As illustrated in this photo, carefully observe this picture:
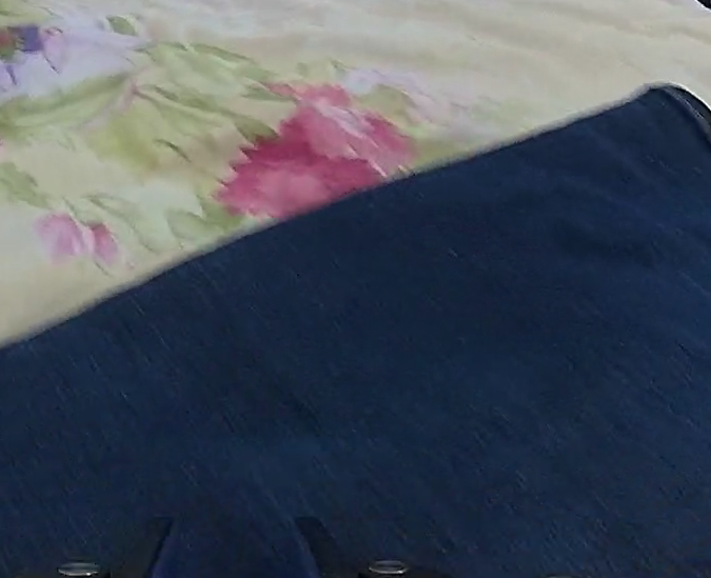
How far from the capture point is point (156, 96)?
12.50 inches

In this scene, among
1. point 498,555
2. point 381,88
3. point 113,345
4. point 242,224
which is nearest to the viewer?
point 498,555

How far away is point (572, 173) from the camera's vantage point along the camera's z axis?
29.2 centimetres

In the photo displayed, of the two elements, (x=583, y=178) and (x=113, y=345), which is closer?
(x=113, y=345)

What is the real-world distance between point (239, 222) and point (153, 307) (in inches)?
2.39

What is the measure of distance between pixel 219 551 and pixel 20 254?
129 millimetres

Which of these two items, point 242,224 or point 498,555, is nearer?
point 498,555

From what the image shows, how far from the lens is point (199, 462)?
196mm

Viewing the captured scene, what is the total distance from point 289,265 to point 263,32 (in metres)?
0.180

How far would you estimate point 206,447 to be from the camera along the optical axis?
19.9 centimetres

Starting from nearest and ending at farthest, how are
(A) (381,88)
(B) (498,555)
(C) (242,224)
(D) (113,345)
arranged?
(B) (498,555)
(D) (113,345)
(C) (242,224)
(A) (381,88)

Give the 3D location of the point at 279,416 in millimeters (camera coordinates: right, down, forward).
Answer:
(-20, 34, 210)

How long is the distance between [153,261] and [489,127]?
0.570ft

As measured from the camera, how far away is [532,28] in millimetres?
439

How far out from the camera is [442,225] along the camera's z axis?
265mm

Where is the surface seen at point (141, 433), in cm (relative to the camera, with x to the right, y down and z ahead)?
(-5.6, 3.8, 20.1)

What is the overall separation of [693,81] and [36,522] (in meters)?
0.446

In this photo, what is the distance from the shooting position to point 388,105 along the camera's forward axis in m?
0.345

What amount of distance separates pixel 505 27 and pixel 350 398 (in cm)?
29.3

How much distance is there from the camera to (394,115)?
34.1 cm

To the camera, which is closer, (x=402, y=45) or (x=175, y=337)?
(x=175, y=337)

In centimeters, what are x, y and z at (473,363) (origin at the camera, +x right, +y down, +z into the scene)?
(3.5, 2.2, 23.1)

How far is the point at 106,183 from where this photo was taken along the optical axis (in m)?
0.279
